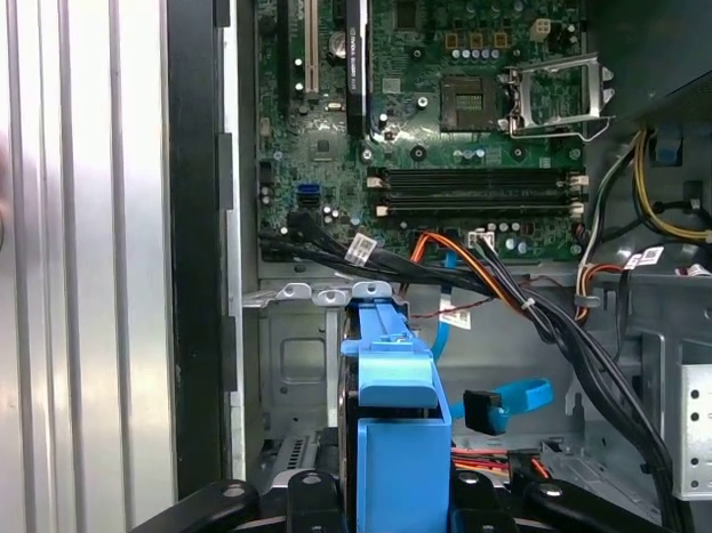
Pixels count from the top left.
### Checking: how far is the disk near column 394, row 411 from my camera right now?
4.3 inches

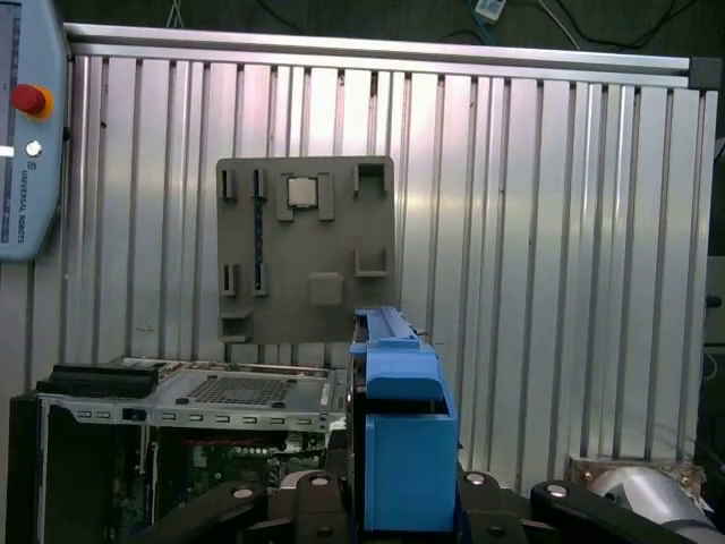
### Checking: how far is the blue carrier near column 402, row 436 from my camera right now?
4.1 inches

